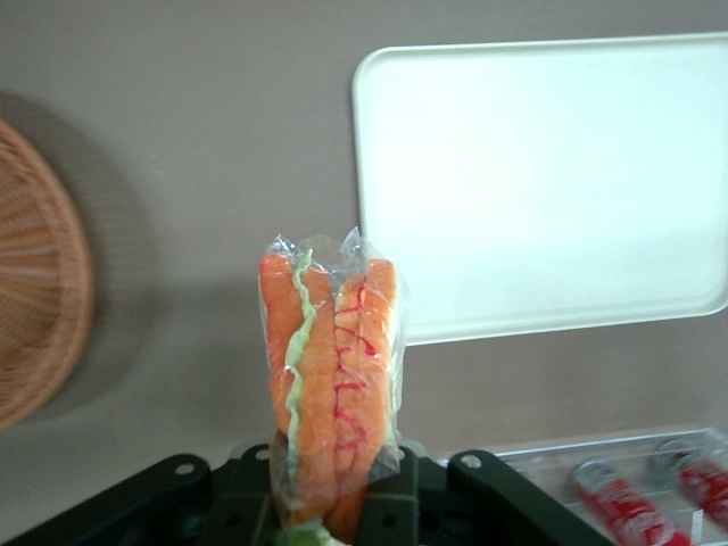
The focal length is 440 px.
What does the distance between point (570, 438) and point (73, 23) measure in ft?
1.986

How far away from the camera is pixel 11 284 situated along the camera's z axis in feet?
1.224

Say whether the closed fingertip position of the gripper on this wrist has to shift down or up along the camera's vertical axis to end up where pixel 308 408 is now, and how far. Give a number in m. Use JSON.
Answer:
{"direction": "up", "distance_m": 0.020}

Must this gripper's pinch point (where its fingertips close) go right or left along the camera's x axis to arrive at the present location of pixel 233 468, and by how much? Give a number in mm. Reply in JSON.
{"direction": "left", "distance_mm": 22}

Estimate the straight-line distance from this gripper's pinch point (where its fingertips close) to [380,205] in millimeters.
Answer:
269

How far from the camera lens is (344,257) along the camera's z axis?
6.48 inches

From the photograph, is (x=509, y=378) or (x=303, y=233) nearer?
(x=303, y=233)

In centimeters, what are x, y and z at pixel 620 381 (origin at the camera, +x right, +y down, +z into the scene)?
(26.9, 10.9, 46.6)

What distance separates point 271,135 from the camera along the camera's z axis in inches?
15.23

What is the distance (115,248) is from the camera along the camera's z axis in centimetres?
39.2

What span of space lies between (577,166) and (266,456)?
0.403 m

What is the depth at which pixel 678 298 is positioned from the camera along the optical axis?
0.452 meters

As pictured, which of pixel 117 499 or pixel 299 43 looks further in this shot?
pixel 299 43

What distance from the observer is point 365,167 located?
39.5 centimetres

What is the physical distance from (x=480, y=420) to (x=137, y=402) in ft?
1.126

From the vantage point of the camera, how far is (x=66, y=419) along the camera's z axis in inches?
16.46

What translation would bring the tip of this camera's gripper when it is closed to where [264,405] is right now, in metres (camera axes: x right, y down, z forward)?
(-0.089, 0.073, 0.272)

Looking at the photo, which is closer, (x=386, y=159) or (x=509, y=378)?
(x=386, y=159)

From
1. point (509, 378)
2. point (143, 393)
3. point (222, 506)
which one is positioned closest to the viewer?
point (222, 506)

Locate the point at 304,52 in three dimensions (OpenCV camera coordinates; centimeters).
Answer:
(-5.4, -19.4, 37.6)

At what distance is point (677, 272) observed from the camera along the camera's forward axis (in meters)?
0.446

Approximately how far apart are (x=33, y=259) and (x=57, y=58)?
0.548 ft

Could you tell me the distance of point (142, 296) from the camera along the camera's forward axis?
40.2cm

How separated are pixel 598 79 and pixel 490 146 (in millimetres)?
116

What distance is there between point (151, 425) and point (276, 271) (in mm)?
358

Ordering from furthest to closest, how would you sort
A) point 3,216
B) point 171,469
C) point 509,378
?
point 509,378 > point 3,216 > point 171,469

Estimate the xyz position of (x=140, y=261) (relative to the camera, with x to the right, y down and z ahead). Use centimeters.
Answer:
(-20.4, -1.6, 39.6)
